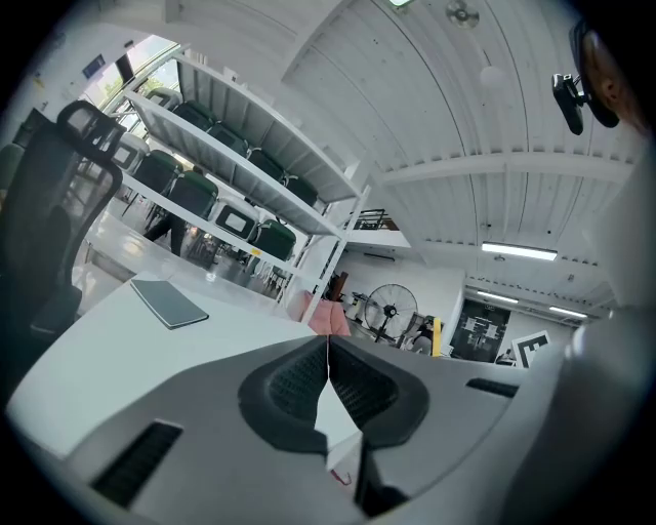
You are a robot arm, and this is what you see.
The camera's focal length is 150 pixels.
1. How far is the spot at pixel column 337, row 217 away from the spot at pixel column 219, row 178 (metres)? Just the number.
1.331
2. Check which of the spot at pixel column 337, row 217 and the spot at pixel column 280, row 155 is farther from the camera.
spot at pixel column 337, row 217
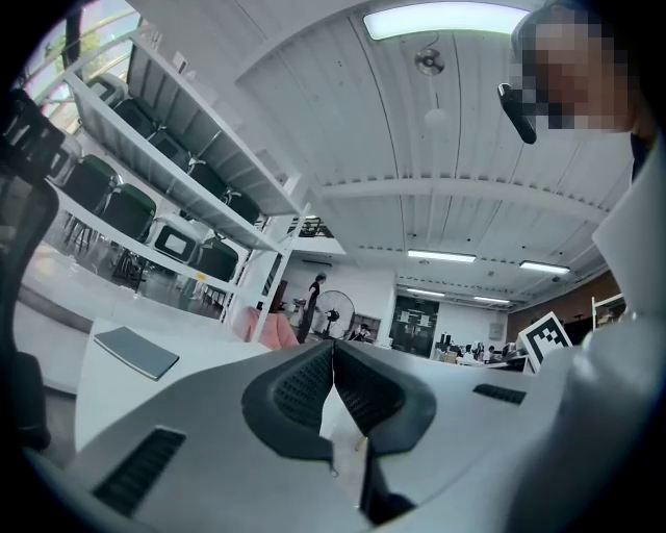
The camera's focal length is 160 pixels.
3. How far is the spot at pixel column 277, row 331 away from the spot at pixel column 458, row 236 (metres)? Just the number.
3.575
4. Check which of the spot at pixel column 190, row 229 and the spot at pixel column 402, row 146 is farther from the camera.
spot at pixel column 402, row 146
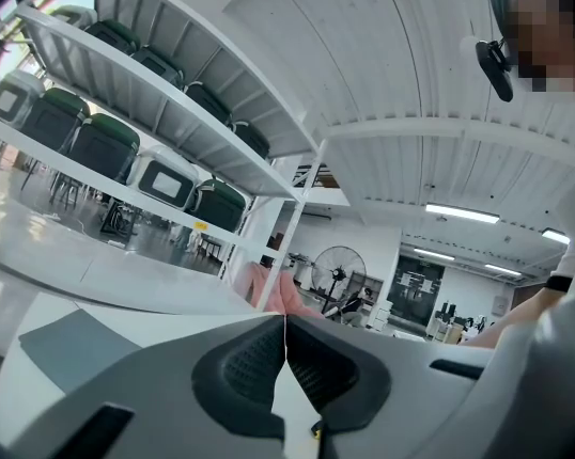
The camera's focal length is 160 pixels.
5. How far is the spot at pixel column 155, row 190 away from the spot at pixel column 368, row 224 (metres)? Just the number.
5.092
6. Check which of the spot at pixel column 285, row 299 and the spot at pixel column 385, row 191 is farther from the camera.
spot at pixel column 385, row 191
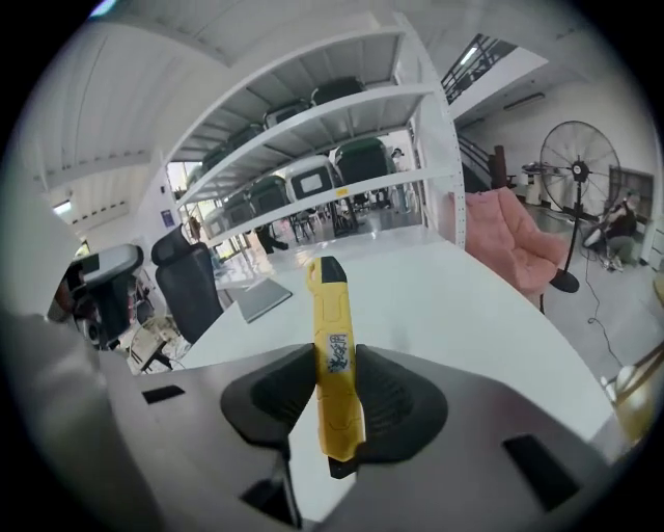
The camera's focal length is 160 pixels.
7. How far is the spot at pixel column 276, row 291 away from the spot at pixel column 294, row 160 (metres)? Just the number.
1.280
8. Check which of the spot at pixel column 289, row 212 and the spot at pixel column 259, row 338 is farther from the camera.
spot at pixel column 289, row 212
